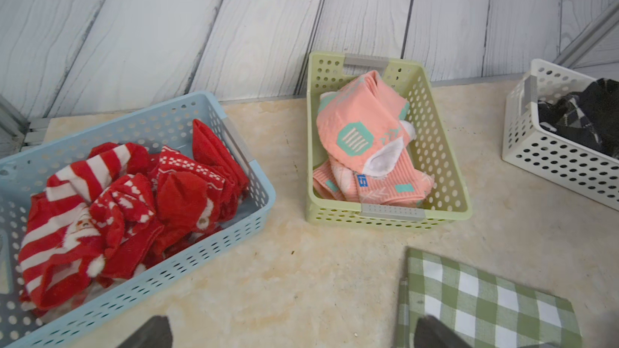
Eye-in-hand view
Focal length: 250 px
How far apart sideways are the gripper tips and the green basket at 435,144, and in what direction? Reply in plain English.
About 23.3 centimeters to the right, I think.
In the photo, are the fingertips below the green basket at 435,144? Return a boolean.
True.
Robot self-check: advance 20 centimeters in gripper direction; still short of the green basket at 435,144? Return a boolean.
True
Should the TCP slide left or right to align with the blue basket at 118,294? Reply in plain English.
Confirmed: left.
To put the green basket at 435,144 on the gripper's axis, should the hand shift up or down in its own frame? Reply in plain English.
It's down in the gripper's frame.
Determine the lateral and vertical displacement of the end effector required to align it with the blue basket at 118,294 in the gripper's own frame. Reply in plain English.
Move 16.7 centimeters to the left and 12.2 centimeters down.
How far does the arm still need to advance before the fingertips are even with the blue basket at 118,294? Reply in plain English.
Approx. 11.6 centimeters.
